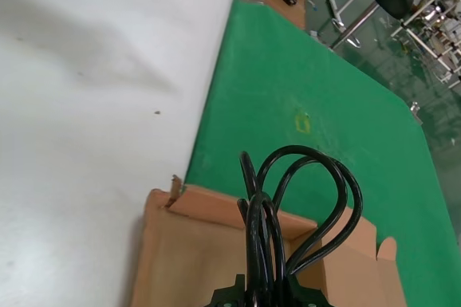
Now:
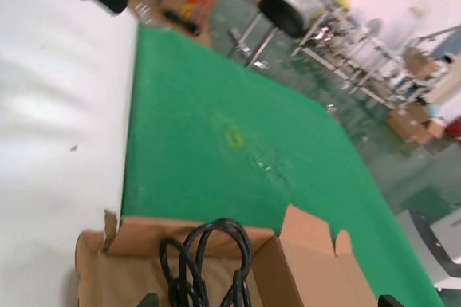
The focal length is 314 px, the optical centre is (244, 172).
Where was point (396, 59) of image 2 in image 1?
out of view
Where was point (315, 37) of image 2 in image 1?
[425, 17]
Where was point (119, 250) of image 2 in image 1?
[179, 210]
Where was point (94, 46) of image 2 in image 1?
[190, 16]
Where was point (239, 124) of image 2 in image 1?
[311, 110]
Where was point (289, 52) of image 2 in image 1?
[390, 31]
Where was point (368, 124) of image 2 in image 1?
out of view
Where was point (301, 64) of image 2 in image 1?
[400, 46]
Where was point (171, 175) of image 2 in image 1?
[235, 150]
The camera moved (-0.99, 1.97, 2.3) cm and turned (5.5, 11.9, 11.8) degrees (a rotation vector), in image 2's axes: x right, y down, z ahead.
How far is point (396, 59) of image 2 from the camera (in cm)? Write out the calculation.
In image 1: out of view, so can't triangulate
Depth: about 437.2 cm
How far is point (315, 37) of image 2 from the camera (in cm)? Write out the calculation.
In image 1: (425, 17)
Lens distortion: small
Corrected for the turn = (425, 17) rotated by (-5.5, -11.9, -11.8) degrees = (314, 40)
Disparity in y = 40 - 37 = 3 px, too small to triangulate
Depth: about 431.4 cm
